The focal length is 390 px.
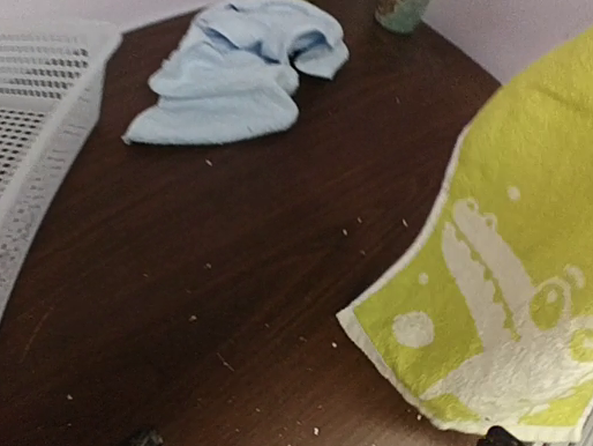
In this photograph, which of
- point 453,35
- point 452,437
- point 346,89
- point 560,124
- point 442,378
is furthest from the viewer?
point 453,35

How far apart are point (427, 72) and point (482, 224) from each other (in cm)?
42.5

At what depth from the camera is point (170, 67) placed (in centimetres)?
38.2

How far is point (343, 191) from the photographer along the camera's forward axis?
39.0 cm

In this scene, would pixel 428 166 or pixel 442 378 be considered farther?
pixel 428 166

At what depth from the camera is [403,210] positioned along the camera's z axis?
390 millimetres

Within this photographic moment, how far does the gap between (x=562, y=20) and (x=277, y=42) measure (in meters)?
0.480

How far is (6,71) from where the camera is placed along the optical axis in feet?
1.148

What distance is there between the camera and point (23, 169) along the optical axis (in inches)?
8.87

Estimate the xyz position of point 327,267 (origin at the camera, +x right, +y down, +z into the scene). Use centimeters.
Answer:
(2.7, 3.9, 34.2)

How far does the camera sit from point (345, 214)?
0.376m

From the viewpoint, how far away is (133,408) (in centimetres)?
25.2

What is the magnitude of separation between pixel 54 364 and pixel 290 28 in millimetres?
399

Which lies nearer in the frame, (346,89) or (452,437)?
(452,437)

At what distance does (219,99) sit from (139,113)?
9.5 centimetres

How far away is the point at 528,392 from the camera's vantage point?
18.6 cm

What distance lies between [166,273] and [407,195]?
10.04 inches

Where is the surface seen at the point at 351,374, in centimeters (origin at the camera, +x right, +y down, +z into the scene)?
(4.4, 12.2, 29.4)

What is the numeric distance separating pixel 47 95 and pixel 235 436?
0.407 m

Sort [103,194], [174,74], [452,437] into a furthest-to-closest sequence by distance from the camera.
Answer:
[174,74] → [103,194] → [452,437]

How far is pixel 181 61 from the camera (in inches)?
15.17

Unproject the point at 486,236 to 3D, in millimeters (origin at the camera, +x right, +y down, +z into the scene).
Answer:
(107, 6, 202)
